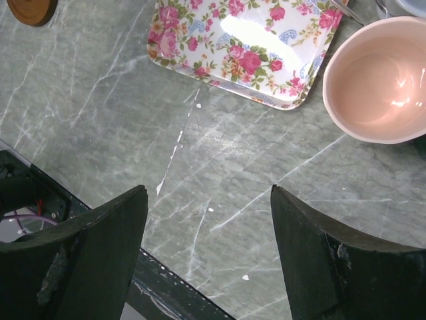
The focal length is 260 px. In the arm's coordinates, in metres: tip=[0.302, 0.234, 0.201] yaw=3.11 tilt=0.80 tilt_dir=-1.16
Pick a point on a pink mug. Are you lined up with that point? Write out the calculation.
Pink mug: at (375, 80)
Where the gripper would land if lowered straight down: (276, 150)
Gap right in the picture ≈ 0.097 m
Gap up in the picture ≈ 0.076 m
Picture right, in the arm's axes = (cos(yaw), sin(yaw)) = (cos(3.11), sin(3.11)) = (-1.000, 0.032)
Picture up, in the arm's axes = (-sin(yaw), cos(yaw)) = (-0.032, -1.000)
Move = gap right × picture right + gap up × picture up = 0.097 × (-1.000, 0.032) + 0.076 × (-0.032, -1.000) = (-0.099, -0.073) m
Goal = tip + move = (0.302, 0.234) + (-0.099, -0.073) = (0.203, 0.161) m
Distance to move = √((-0.099)² + (-0.073)²) = 0.123 m
Lined up (within 0.02 m)? 0.123 ≥ 0.02, so no
